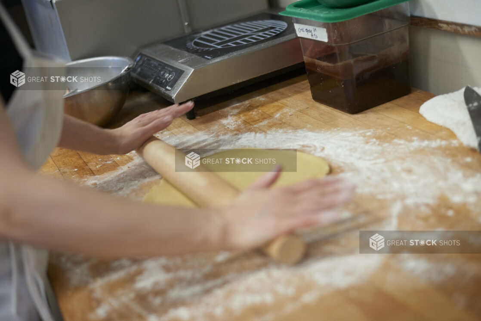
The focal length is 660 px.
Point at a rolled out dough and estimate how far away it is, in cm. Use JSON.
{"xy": [243, 177], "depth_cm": 113.6}
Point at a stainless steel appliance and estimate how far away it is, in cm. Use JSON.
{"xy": [218, 57], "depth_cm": 143.5}
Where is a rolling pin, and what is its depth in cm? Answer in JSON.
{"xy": [213, 194], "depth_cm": 103.1}
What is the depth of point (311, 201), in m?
0.92
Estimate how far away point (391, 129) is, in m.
1.20
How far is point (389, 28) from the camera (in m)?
1.26
